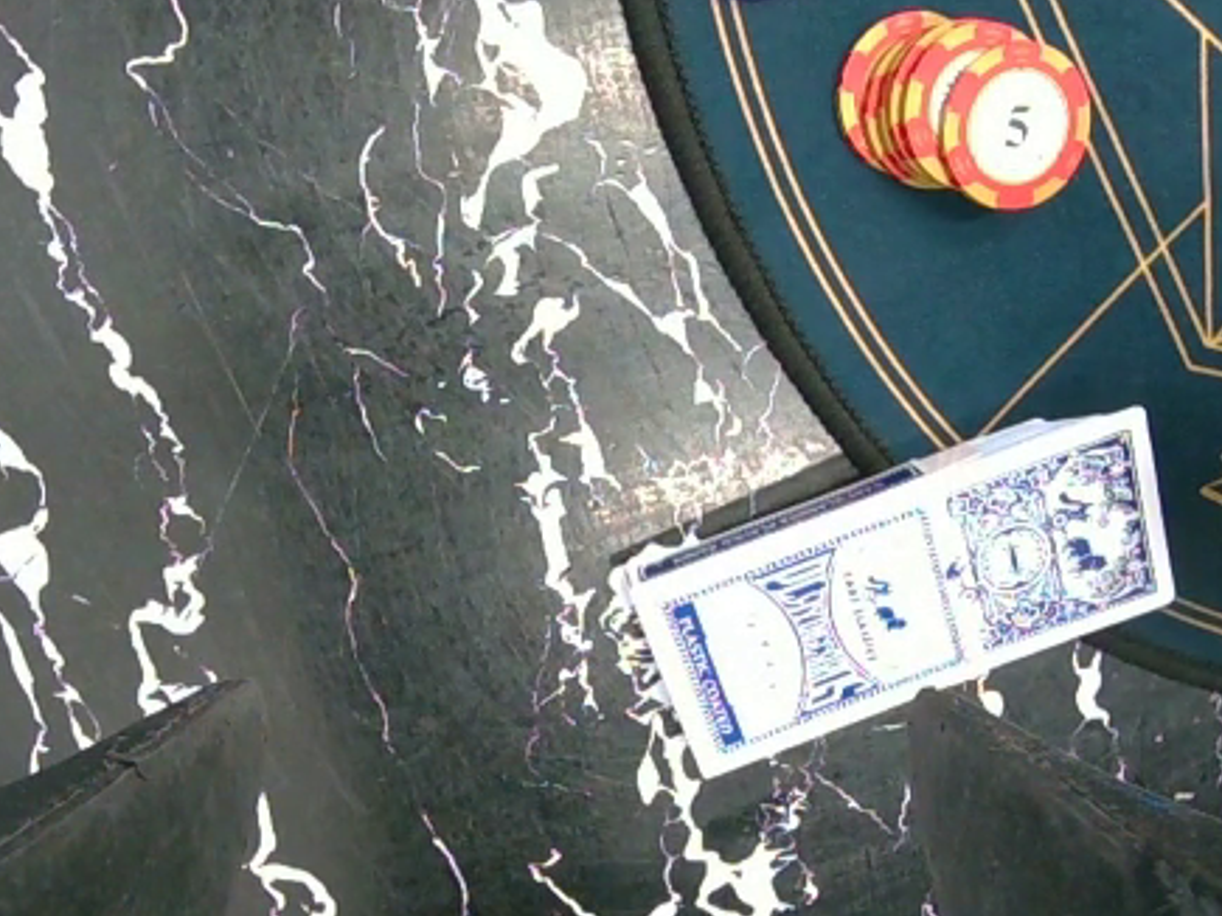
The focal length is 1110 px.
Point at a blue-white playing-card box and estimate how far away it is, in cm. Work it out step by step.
Location: (964, 560)
Endpoints: (664, 674), (1155, 494)
Span in the image = sqrt((1155 - 664)^2 + (674 - 494)^2) = 523 px
Actual span: about 14.8 cm
Depth = focal length * actual span / span in the image = 1110 * 14.8 / 523 = 31.4 cm
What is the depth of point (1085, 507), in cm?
30.9
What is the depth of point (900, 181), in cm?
29.5
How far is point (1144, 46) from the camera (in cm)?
29.3
